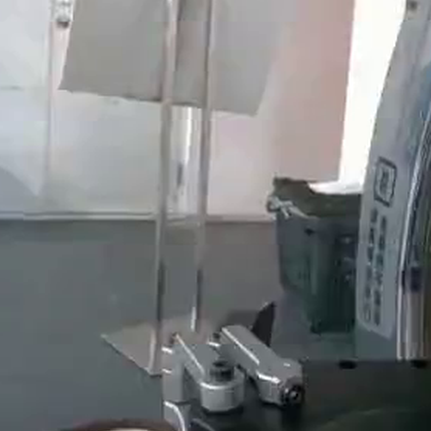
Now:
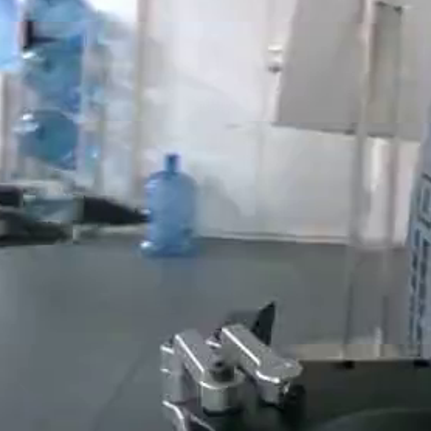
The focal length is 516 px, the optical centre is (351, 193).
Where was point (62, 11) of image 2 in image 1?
out of view
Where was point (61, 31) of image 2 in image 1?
out of view
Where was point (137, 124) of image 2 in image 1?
out of view
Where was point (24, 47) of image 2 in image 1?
out of view
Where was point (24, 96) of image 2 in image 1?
out of view
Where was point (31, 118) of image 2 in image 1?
out of view
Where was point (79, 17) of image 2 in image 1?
out of view
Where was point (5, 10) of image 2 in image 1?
out of view
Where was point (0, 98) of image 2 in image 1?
out of view
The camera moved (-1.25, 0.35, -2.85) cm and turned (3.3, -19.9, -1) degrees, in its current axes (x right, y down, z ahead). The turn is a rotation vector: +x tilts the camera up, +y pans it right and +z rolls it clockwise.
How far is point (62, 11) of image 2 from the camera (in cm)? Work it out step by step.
Same point in image 1: out of view, so can't triangulate
Depth: about 145.9 cm
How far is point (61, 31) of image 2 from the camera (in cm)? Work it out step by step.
Same point in image 1: out of view, so can't triangulate
Depth: about 146.2 cm
